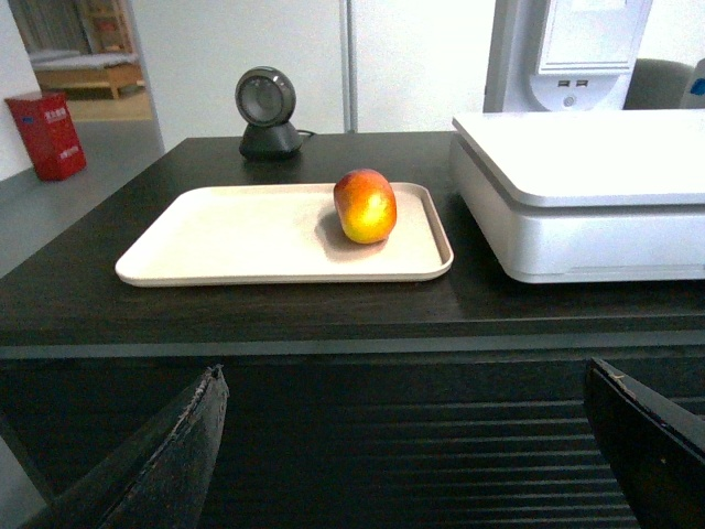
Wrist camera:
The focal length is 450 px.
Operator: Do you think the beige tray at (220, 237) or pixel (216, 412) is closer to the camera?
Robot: pixel (216, 412)
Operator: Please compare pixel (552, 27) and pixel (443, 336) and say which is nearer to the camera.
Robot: pixel (443, 336)
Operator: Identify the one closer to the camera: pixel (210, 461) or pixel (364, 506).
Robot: pixel (210, 461)
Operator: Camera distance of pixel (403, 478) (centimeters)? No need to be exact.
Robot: around 41 centimetres
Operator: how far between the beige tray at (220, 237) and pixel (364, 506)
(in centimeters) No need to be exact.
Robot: around 30 centimetres
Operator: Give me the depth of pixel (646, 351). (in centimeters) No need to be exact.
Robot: around 35 centimetres
